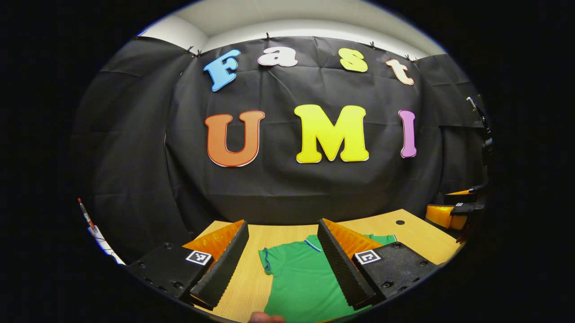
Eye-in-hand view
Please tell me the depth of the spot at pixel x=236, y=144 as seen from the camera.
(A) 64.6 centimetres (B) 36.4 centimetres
A
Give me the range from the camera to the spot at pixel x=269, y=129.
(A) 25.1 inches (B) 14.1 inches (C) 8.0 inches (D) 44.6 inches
A
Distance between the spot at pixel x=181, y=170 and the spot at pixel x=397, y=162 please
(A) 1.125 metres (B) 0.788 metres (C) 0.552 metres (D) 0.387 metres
A
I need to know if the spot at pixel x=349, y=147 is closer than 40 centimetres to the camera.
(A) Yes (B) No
B
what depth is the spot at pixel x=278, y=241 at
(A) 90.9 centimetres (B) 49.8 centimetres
B
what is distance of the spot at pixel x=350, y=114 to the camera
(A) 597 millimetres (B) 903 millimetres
A
